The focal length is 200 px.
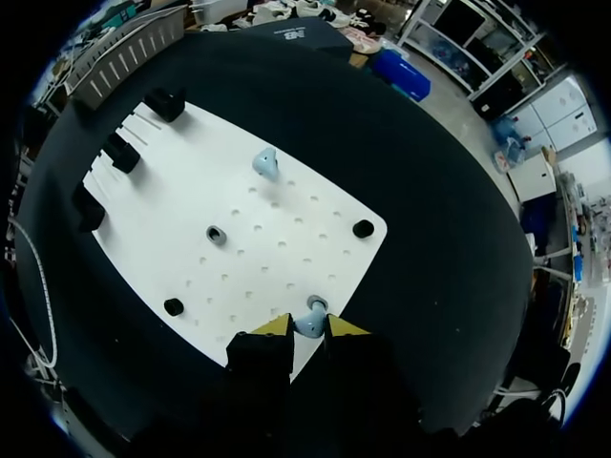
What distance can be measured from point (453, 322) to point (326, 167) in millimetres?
198

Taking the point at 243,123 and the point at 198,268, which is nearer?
the point at 198,268

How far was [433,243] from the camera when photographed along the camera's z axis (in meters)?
0.162

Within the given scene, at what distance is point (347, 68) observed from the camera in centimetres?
18.4

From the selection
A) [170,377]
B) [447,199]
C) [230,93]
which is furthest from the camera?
[447,199]

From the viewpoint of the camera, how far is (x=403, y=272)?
0.501ft

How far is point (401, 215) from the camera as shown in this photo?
0.160m

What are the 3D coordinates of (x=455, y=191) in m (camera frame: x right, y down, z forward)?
(0.164, -0.054, 0.178)

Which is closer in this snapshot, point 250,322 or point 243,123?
point 250,322

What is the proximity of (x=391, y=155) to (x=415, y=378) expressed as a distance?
0.719 ft

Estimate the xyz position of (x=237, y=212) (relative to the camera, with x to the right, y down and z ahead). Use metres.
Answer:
(-0.050, -0.019, 0.132)

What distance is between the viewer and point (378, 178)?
161 mm

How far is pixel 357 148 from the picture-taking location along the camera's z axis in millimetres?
163

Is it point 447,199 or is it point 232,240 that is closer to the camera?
point 232,240

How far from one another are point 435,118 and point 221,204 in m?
1.906

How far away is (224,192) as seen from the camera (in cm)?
13.3

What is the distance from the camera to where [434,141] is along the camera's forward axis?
18.5cm

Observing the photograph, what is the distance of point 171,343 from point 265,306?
0.089 m

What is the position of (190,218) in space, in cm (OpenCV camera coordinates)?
(-8.6, -1.6, 12.6)

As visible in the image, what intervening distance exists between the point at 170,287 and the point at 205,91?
0.197 metres

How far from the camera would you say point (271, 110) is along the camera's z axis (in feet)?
0.512

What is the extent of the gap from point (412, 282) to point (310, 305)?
3.57 inches

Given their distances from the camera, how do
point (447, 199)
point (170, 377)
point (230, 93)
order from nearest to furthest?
point (170, 377) < point (230, 93) < point (447, 199)
